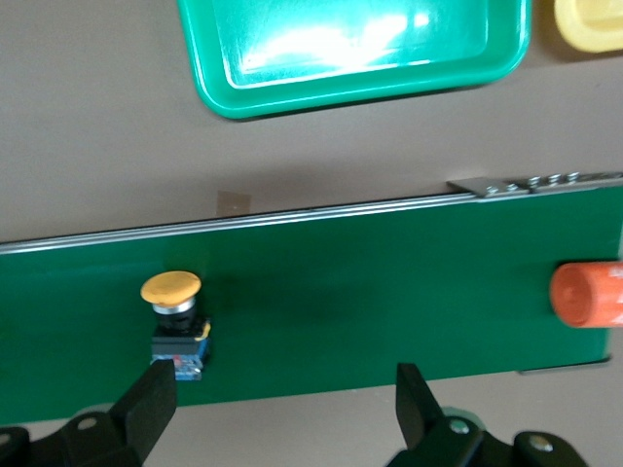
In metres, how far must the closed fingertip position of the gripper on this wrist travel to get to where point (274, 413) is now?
0.27

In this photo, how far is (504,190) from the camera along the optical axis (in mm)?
276

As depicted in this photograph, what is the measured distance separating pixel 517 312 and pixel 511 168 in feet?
0.41

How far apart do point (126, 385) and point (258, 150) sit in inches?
8.76

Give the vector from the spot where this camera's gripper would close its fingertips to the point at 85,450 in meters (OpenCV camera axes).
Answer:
(-0.047, -0.005, -0.069)

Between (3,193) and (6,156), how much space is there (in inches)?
1.31

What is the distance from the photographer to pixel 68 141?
0.32 metres

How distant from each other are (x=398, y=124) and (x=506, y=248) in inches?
5.19

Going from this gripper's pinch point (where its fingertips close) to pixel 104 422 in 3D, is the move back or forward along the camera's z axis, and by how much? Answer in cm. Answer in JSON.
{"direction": "back", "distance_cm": 5.7}

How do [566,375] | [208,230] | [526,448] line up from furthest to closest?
1. [566,375]
2. [208,230]
3. [526,448]

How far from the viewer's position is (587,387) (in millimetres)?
402

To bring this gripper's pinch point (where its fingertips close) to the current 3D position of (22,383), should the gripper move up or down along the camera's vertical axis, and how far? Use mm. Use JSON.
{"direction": "down", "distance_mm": 60}

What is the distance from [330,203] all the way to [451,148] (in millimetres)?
114

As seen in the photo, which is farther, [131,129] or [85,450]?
[131,129]

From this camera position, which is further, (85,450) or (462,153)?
(462,153)

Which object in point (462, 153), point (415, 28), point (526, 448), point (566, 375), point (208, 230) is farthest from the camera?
point (566, 375)

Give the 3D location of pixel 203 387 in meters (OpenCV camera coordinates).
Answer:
(-0.090, 0.125, 0.307)

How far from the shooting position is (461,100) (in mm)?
312

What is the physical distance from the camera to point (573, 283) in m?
0.27

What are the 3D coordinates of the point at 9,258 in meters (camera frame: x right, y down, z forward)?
(-0.221, 0.017, 0.270)

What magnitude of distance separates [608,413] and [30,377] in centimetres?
57.1

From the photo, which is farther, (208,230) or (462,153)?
(462,153)

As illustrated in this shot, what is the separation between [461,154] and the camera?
12.79 inches

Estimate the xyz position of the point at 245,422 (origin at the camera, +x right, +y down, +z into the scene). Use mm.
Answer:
(-74, 203, 405)

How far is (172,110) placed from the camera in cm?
30.9

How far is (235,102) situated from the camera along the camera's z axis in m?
0.29

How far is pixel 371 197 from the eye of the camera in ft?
1.10
